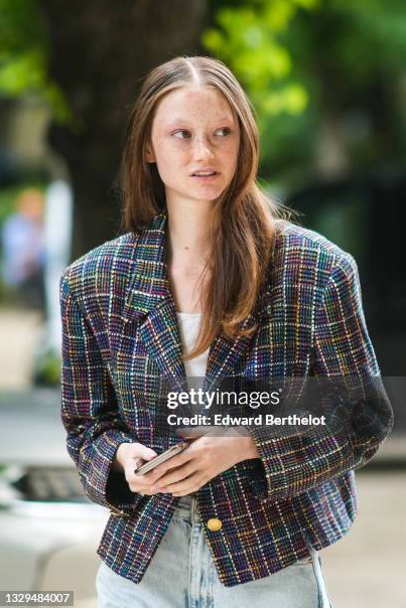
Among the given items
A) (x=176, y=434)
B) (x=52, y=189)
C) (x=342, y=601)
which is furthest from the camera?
(x=52, y=189)

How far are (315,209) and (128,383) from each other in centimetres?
1228

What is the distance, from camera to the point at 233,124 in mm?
4172

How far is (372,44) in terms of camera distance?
2631 centimetres

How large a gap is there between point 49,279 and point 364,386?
18248mm

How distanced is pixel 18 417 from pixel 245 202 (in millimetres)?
5681

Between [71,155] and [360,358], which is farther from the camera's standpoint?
[71,155]

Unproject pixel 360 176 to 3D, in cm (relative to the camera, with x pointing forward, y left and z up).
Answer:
(1645, -114, 92)

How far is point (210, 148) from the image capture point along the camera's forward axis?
163 inches

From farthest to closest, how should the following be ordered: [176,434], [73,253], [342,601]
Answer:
[73,253], [342,601], [176,434]

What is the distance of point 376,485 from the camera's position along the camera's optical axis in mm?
14586

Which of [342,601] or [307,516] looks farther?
[342,601]

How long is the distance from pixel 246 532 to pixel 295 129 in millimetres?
29433

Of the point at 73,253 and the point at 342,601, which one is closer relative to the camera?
the point at 342,601

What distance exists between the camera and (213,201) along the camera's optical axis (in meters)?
4.31

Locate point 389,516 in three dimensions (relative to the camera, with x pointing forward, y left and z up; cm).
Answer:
(1289, -106, -121)

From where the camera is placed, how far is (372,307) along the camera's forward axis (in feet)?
51.7

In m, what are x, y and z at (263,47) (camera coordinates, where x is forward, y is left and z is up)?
(11.66, -0.31, 1.32)

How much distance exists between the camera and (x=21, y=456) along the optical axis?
28.4 ft

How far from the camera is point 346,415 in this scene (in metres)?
4.16

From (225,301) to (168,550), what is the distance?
46cm

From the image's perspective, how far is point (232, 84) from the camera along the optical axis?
423cm

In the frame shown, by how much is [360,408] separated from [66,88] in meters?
6.56
